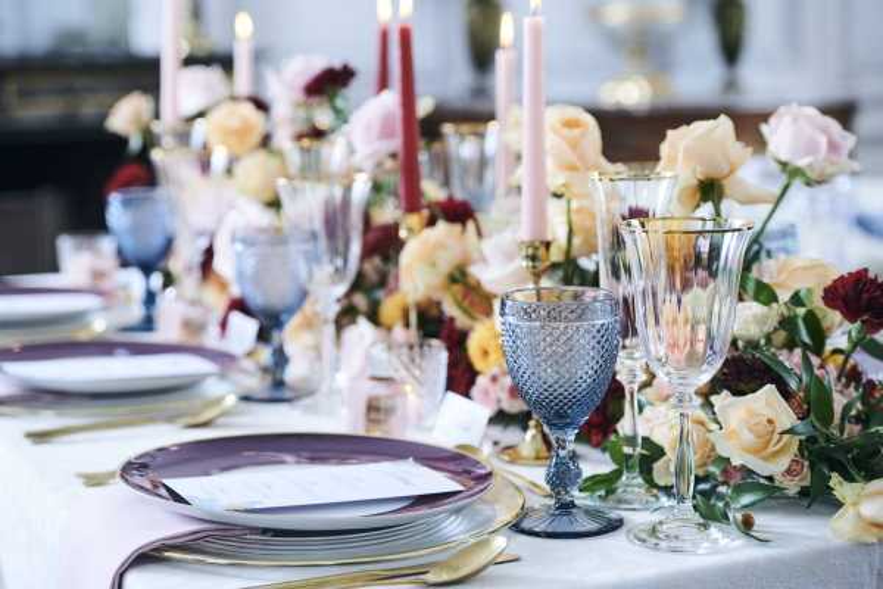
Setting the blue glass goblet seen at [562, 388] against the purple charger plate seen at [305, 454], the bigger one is the purple charger plate.
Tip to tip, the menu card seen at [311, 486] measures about 20 centimeters.
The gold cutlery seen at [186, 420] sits 200 centimeters from the camera.
